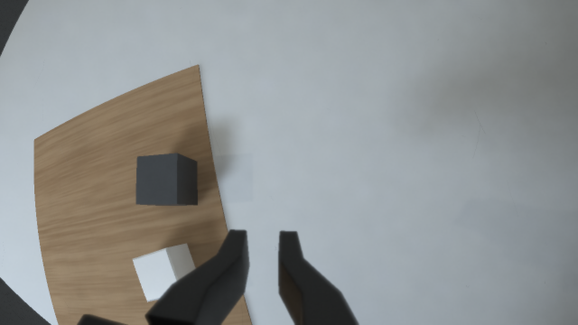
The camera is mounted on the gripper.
Am I closer to the block at (163,269) or to point (185,118)? Answer: The block at (163,269).
How far must the fingertips go to be at point (498,190)? Answer: About 22.1 centimetres.
Would a 17 centimetres advance of the TCP along its approach vector fall short of the cube at (166,181)? (yes/no) Answer: No.
sideways move needed to align with the cube at (166,181)? Answer: 8.1 centimetres left.
How far to the left or right of where the gripper is pointing is point (502,304)? Answer: 21.1 centimetres right.
